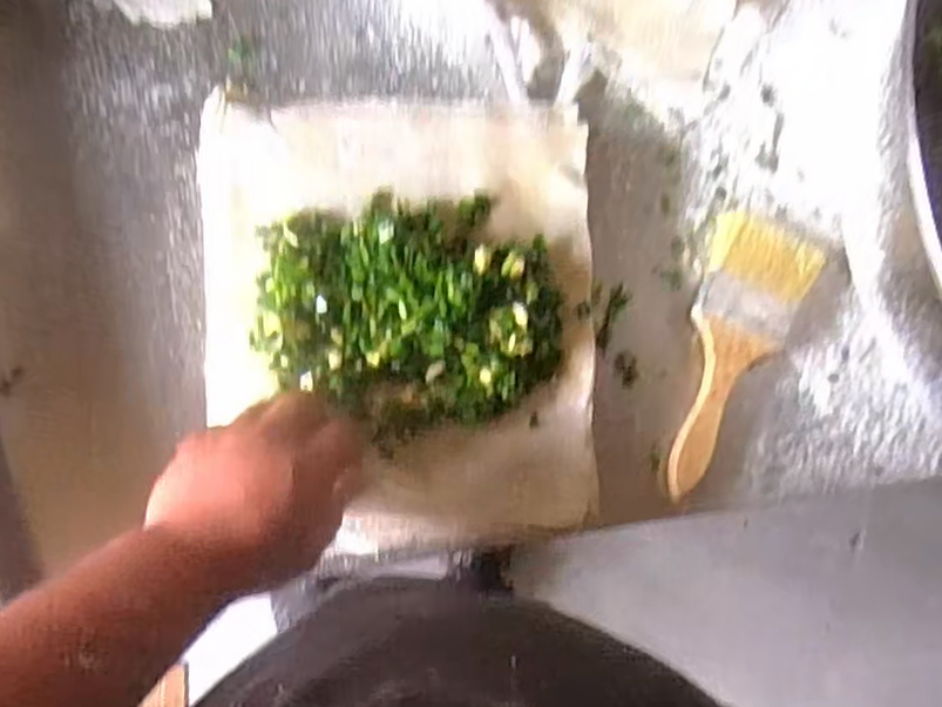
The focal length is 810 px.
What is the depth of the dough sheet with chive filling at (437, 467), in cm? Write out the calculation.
Edges: (395, 99), (395, 547)
Physical size parallel to the image plane ≈ 28.0 cm
Size in pixels = 547 - 99 = 448 px
Distance from the camera = focal length · physical size / size in pixels = 810 · 28.0 / 448 = 50.6 cm
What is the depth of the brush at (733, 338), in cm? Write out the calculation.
Edges: (806, 236), (669, 498)
Physical size parallel to the image plane ≈ 20.5 cm
Size in pixels = √((806 - 669)² + (498 - 236)²) = 296 px
Distance from the camera = focal length · physical size / size in pixels = 810 · 20.5 / 296 = 56.1 cm
